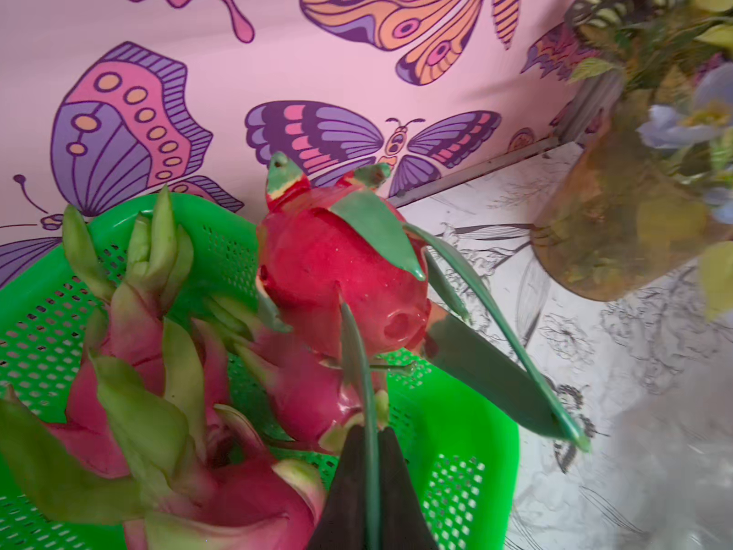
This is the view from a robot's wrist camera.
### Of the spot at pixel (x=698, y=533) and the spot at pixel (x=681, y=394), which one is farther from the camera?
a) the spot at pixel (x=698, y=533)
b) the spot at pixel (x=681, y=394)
b) the spot at pixel (x=681, y=394)

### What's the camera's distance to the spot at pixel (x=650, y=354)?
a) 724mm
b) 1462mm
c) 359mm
c) 359mm

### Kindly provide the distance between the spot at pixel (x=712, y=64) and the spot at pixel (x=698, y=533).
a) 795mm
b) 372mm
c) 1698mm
b) 372mm

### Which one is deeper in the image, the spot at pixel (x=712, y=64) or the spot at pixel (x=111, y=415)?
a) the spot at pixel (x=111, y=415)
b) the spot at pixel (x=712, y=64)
b) the spot at pixel (x=712, y=64)

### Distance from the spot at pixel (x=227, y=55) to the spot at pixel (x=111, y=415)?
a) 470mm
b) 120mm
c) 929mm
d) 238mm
d) 238mm

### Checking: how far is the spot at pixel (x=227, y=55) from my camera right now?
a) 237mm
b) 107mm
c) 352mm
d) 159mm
a) 237mm

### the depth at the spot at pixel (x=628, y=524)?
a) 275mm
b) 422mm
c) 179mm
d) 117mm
a) 275mm

